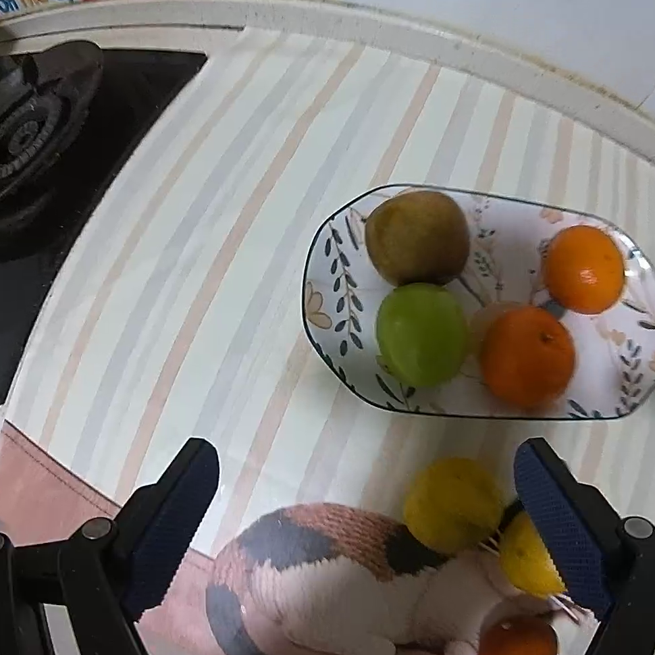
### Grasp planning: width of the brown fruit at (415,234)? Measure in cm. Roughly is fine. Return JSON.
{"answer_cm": 6}

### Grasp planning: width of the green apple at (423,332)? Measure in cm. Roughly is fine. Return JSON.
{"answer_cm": 5}

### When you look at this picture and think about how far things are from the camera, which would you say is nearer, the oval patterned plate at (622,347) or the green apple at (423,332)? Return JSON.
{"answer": "green apple"}

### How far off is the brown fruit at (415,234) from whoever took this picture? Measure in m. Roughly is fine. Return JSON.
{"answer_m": 0.23}

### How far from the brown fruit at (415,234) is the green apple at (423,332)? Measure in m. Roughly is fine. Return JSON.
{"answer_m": 0.06}

